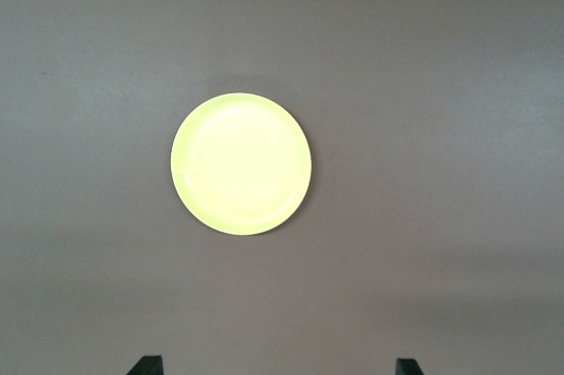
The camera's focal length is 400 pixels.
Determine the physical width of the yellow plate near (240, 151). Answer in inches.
approx. 7.3 inches

